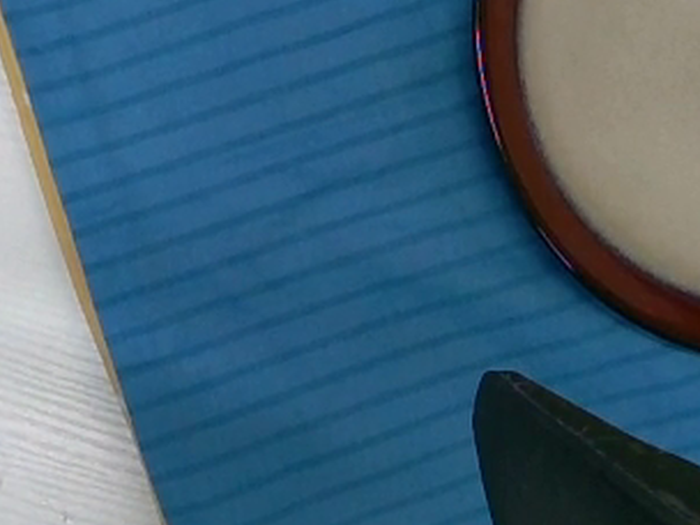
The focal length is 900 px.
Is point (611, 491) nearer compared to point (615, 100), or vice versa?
point (611, 491)

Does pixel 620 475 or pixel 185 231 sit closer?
pixel 620 475

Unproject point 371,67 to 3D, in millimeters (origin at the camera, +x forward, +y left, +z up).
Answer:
(283, -6, 60)

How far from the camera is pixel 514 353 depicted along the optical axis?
29.2 centimetres

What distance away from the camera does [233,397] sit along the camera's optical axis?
282 mm

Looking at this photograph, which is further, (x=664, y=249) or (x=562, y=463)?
(x=664, y=249)

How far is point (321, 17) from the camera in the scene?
0.280 metres

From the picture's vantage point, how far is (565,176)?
28.8 centimetres

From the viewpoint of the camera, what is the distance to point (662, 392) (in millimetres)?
297

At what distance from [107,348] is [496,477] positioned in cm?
16.7

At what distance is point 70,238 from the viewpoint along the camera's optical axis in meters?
0.274

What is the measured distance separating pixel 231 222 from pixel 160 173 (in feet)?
0.088

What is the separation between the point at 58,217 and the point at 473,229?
0.130 m

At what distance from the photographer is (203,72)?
0.277m

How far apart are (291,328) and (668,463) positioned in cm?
18.8

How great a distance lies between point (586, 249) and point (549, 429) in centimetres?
17.4

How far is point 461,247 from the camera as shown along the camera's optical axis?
0.946ft

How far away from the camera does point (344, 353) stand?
286 millimetres

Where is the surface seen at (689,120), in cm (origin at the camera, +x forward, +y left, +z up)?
(29.1, -10.4, 4.3)

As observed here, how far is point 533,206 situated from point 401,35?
2.59 inches

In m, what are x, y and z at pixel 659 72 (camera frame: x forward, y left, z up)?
(0.290, -0.094, 0.058)
